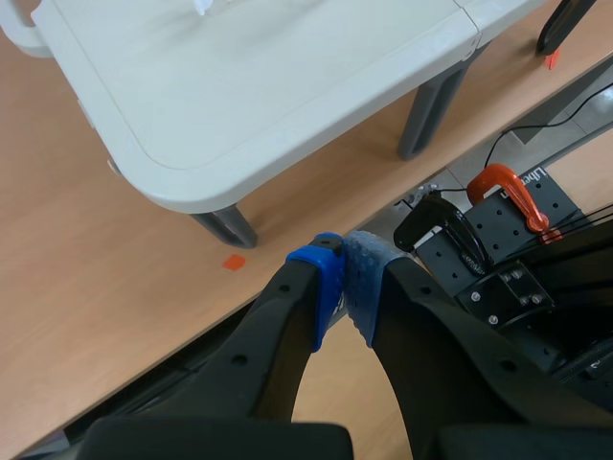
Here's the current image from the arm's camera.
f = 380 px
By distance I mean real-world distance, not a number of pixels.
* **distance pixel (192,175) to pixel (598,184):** 48.3 cm
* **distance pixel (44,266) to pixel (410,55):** 49.9 cm
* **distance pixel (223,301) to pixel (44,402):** 24.3 cm
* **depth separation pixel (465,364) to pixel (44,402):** 37.7 cm
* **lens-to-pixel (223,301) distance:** 46.5 cm
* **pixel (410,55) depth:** 27.3 cm
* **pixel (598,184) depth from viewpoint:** 46.1 cm
